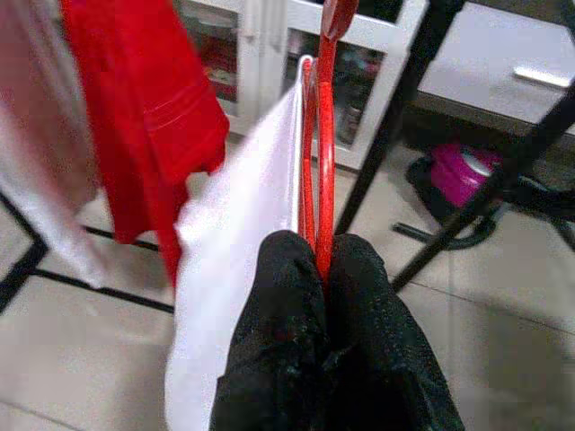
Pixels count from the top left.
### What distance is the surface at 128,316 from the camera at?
Close to 82 cm.

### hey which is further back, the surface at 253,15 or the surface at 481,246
I'd go with the surface at 481,246.

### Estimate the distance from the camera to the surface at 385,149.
The depth is 43 cm.

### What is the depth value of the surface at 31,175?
Looks like 43 cm.

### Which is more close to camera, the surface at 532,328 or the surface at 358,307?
The surface at 358,307, I think.

